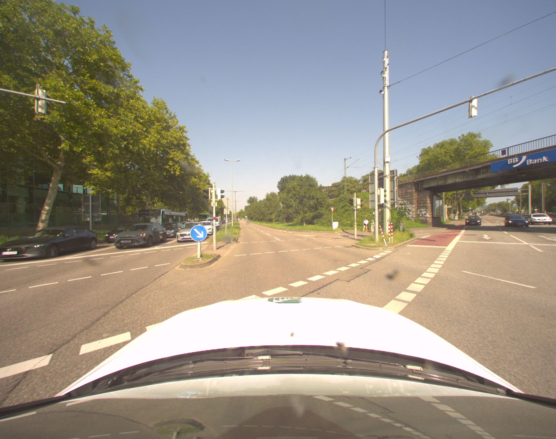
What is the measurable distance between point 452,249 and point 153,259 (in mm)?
13367

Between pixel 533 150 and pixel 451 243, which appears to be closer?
pixel 451 243

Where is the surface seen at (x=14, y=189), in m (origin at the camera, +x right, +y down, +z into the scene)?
(-37.94, -4.07, 29.49)

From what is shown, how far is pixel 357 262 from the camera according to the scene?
731 centimetres

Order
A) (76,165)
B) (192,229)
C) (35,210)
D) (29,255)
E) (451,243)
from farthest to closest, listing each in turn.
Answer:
(35,210) > (76,165) > (451,243) > (29,255) > (192,229)

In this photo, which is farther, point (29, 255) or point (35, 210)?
point (35, 210)

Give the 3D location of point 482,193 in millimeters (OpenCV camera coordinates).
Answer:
(49911, -6001, 51770)

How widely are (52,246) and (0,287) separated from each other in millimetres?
6124

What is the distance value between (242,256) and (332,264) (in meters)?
3.75

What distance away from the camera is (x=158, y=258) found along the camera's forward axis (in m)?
8.84

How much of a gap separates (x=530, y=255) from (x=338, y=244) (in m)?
7.80

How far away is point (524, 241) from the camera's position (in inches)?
472

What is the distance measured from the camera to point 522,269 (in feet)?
19.5

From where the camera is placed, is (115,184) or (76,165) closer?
(76,165)

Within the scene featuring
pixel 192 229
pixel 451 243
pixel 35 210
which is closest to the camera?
pixel 192 229

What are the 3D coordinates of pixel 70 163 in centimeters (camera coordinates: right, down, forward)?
(-1545, -392, 1519)

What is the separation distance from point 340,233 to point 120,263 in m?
20.1

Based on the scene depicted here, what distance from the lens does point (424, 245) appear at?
11.4 meters

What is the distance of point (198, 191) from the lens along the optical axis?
43134 mm

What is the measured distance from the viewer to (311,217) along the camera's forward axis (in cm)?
4284

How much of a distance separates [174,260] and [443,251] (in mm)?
11332

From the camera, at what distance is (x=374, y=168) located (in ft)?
38.8

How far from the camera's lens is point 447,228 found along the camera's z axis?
2426 centimetres
